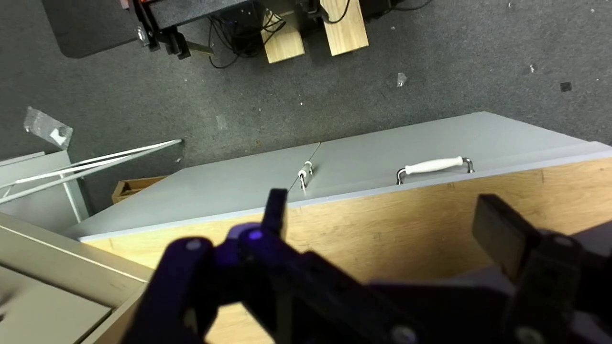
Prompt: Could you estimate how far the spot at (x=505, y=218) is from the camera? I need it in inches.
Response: About 5.3 inches.

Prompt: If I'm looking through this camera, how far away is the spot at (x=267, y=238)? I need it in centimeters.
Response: About 12.2 centimeters.

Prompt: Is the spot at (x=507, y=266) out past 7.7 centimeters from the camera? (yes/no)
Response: Yes.

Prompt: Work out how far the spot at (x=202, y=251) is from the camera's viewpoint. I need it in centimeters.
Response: About 11.1 centimeters.

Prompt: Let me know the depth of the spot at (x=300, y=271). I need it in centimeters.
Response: About 9.4 centimeters.

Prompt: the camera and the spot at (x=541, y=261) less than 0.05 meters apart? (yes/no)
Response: No.

